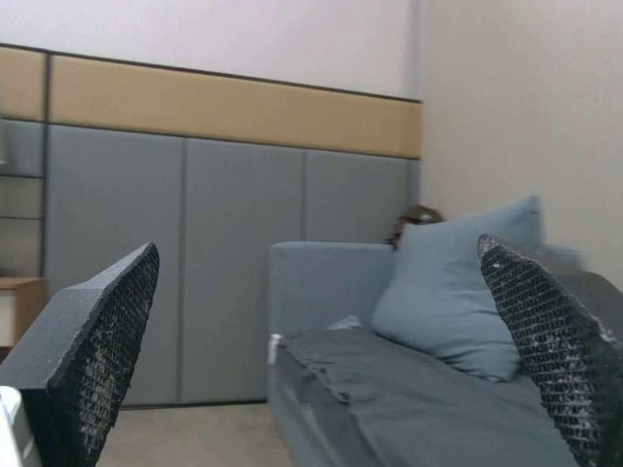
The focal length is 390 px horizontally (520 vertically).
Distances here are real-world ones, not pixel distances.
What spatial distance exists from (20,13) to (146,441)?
1327 mm

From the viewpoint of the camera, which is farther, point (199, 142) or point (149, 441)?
point (199, 142)

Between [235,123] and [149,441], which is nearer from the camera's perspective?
[149,441]

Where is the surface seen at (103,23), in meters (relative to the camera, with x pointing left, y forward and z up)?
(0.857, 1.554, 0.649)

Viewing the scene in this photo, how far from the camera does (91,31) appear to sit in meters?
1.537

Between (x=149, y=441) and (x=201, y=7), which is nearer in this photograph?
(x=149, y=441)

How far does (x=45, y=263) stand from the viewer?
56.73 inches

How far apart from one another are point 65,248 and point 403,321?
1.279 meters

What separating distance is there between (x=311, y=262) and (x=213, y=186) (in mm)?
493

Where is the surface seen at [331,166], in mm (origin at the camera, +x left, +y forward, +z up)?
(-91, 1880, 238)

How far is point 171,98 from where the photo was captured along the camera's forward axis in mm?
1618

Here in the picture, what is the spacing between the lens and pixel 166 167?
5.238 feet

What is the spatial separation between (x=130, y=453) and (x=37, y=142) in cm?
96.3

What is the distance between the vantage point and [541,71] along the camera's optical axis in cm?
111.2

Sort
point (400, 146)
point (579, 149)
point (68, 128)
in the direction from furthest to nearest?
point (400, 146) > point (68, 128) > point (579, 149)

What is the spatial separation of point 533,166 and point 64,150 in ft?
5.346

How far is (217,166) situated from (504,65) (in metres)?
1.107

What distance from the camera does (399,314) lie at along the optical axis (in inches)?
49.76

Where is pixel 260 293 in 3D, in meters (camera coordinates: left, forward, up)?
(0.234, 1.754, -0.208)

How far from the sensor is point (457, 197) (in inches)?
57.95

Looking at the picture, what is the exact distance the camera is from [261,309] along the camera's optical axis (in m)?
1.758

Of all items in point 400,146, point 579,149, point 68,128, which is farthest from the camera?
point 400,146

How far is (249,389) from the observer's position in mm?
1725
